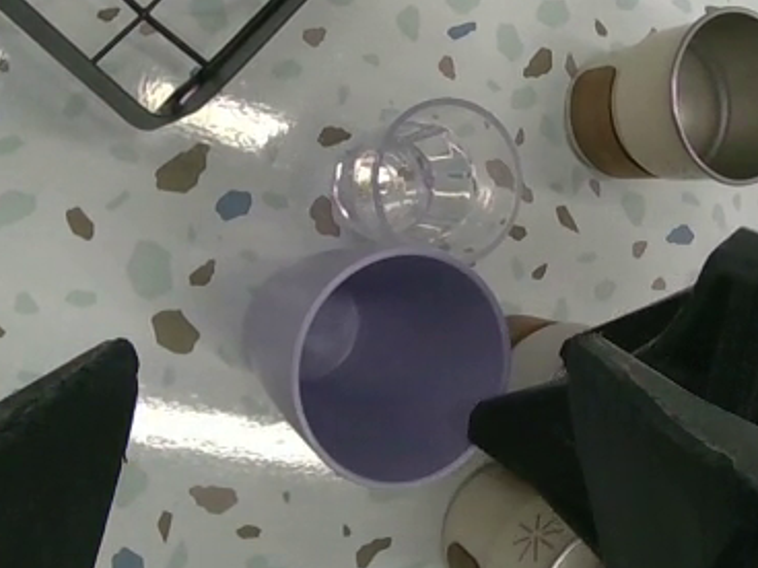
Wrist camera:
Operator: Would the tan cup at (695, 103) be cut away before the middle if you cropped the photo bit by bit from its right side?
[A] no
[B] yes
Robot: [B]
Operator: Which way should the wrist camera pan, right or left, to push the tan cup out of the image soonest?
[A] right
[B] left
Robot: [B]
